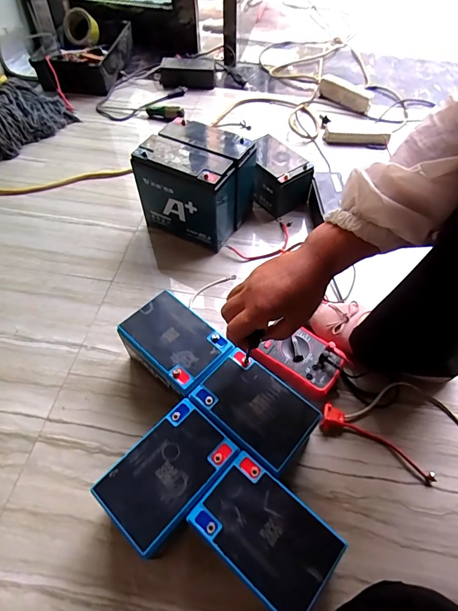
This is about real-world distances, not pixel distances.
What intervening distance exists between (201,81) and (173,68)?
0.268ft

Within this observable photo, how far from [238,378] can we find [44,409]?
0.315m

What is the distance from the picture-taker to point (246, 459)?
0.432m

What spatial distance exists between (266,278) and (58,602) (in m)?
0.456

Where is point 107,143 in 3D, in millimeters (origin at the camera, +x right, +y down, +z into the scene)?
(-310, -415, 944)

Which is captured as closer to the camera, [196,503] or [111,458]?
[196,503]

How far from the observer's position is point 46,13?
1.171 m

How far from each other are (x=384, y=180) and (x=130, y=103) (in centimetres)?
94.1

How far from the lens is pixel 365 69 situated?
117.7 cm

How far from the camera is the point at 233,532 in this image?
1.278 feet

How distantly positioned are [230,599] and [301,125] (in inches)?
41.49

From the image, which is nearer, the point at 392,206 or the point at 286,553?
the point at 392,206

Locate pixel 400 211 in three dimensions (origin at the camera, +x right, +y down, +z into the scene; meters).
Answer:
(0.165, -0.090, 0.341)

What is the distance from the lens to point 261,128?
97.8 cm

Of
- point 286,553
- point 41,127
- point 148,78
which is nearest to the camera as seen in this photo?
point 286,553

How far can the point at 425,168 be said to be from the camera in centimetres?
32.5

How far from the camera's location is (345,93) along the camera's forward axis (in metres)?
1.045

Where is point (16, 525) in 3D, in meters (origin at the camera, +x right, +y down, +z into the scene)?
(-0.277, 0.288, 0.482)

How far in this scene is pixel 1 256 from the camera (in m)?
0.747

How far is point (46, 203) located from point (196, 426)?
652mm

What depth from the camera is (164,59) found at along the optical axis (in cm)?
104.6

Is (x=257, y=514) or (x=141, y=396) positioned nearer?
(x=257, y=514)

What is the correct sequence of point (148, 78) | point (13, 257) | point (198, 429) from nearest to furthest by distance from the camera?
point (198, 429)
point (13, 257)
point (148, 78)
